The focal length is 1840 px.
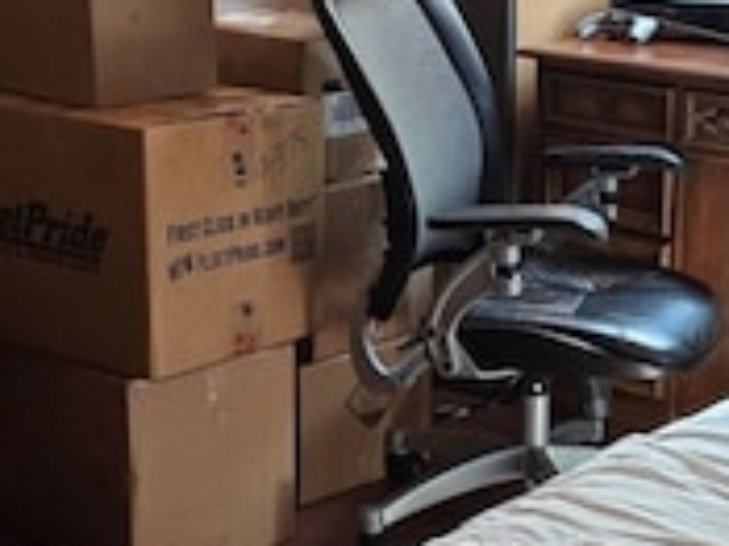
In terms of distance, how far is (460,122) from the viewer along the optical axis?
3.26 metres

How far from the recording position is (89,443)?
3112 mm

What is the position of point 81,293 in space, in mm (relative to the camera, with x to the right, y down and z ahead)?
(-461, 35, 3080)

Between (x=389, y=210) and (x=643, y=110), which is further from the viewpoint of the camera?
(x=643, y=110)

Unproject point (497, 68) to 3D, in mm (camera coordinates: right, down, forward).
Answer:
(278, -423, 3804)

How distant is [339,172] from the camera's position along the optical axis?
3379 millimetres

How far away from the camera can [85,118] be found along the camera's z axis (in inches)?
119

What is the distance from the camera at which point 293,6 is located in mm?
3914

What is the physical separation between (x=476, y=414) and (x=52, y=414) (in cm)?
103

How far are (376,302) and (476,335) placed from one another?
181 millimetres

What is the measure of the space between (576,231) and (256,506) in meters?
0.79

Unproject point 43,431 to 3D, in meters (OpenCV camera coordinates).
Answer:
(-0.54, 0.27, 3.20)

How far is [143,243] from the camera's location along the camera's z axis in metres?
2.97

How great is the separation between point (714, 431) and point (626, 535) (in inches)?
13.9

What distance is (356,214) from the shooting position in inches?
134

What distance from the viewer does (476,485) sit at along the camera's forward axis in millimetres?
3303

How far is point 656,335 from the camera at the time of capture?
297 centimetres

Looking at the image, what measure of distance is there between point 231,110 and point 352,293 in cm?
49

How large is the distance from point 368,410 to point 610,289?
582 mm
